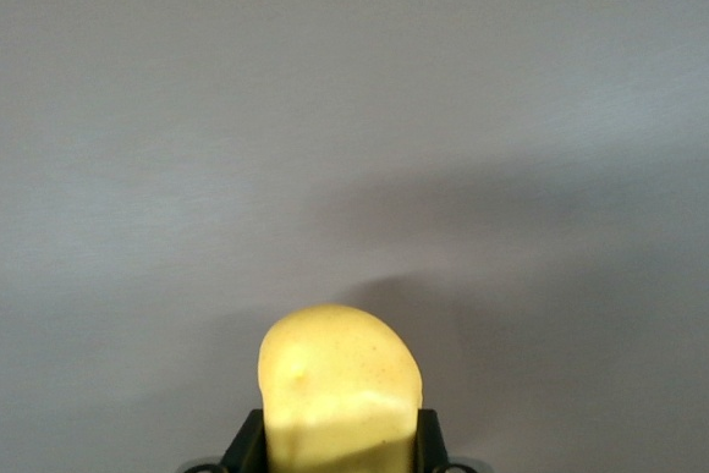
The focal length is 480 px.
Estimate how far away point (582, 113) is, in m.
0.212
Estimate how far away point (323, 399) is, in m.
0.135
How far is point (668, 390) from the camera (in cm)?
23.0
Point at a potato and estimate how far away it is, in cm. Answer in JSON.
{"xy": [339, 424], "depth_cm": 13.4}
